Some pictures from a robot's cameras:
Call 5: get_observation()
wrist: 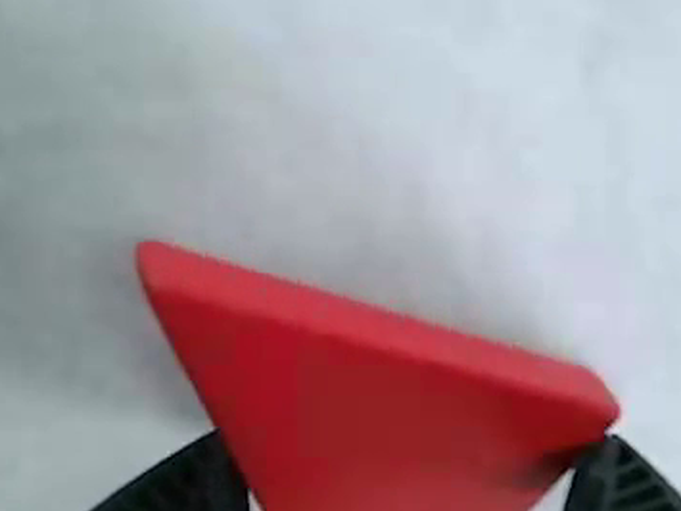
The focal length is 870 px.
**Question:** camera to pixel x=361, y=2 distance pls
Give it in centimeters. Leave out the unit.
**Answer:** 9.6

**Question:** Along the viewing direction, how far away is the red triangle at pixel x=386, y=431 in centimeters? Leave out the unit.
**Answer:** 11.5

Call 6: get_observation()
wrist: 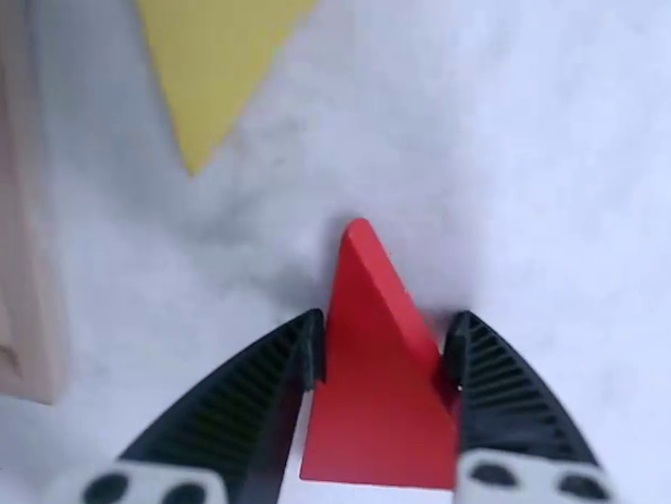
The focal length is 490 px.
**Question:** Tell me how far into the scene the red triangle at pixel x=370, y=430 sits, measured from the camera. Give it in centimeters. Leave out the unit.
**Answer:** 14.2

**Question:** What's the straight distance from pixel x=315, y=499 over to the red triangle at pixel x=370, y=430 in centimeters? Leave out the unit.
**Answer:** 6.8

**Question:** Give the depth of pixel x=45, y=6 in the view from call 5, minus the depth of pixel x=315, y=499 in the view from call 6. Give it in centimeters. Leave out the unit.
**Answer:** -9.4

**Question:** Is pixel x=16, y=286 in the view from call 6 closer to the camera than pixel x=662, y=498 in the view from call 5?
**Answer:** Nope

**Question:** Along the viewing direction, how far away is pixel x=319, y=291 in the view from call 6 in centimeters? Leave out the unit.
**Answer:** 13.3

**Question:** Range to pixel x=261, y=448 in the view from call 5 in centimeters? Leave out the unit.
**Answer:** 11.6

